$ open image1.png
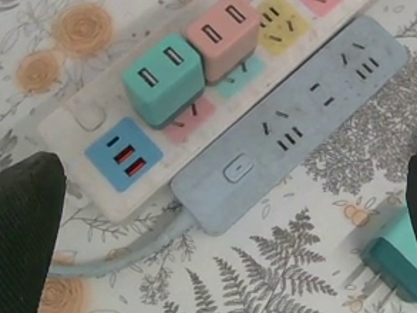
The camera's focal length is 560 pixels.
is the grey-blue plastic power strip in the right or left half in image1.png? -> Right
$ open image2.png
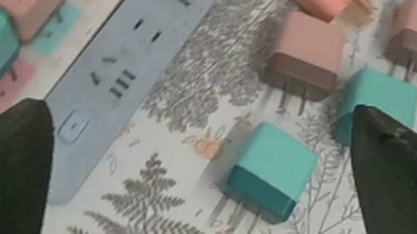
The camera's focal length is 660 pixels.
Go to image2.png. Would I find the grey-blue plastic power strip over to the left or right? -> Left
